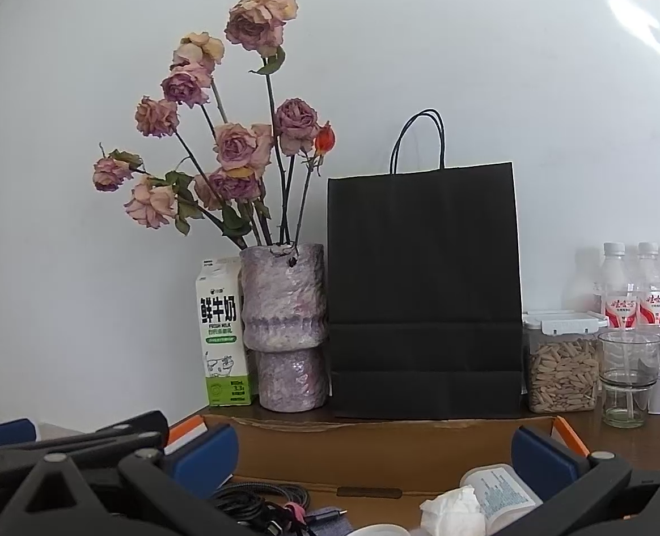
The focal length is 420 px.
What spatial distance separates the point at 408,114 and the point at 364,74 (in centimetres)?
10.6

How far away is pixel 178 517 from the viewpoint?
0.195 feet

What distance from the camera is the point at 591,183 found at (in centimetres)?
54.2

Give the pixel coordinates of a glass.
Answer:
(628, 378)

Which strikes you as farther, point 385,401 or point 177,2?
point 177,2

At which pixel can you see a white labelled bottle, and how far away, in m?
(500, 489), 0.204 m

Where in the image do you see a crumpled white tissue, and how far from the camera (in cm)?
(452,514), 18.7 cm

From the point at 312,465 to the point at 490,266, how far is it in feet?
1.02

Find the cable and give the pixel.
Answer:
[257, 497]

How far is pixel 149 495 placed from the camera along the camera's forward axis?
6.5cm

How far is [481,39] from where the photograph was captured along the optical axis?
1.935ft

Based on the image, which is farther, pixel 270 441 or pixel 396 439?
pixel 270 441

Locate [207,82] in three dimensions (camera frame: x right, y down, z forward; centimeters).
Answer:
(-15.5, -23.5, 47.8)

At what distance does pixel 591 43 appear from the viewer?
20.90 inches

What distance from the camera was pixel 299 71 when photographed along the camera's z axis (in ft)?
2.25

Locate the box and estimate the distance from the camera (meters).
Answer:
[376, 446], 0.330 meters

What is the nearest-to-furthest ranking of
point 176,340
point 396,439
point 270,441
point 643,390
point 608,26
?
point 396,439 → point 270,441 → point 643,390 → point 608,26 → point 176,340

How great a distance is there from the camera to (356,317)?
54.9 cm

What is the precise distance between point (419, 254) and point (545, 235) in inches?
8.25

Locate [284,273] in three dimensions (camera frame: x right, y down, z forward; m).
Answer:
(-0.061, 0.007, 0.574)

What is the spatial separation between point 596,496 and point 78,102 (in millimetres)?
1175

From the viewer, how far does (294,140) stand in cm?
51.3
